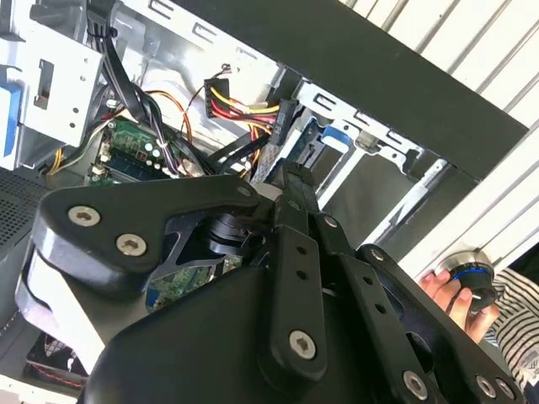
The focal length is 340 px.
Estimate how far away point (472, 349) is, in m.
0.090
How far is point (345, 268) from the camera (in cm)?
9.7
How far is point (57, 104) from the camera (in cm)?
18.8
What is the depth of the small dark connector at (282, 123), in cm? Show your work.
True size ≈ 2.3 cm
Endpoints: (276, 144), (289, 100)
Size in pixels = √((289 − 276)² + (144 − 100)²) = 46 px
Depth = focal length × true size / size in pixels = 340 × 2.3 / 46 = 17.0 cm
